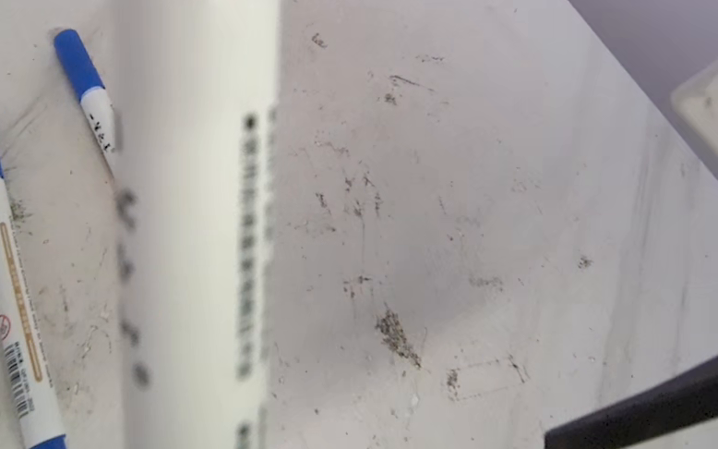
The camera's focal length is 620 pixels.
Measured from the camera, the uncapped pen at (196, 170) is 4.6 cm away.
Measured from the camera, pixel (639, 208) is 48.0 cm away.
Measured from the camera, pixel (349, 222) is 33.7 cm away.
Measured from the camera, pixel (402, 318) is 33.1 cm away.
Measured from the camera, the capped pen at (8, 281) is 21.5 cm away.
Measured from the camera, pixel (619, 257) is 44.5 cm away.
